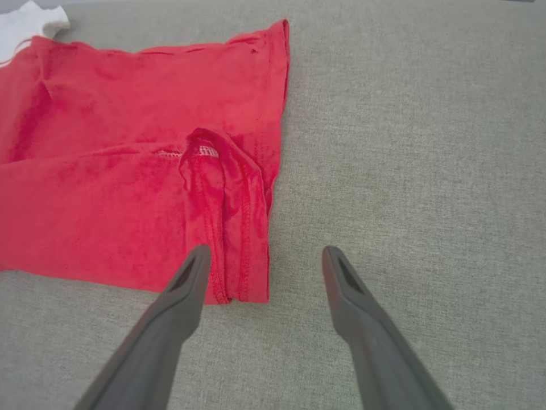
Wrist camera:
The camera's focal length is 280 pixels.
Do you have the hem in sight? yes
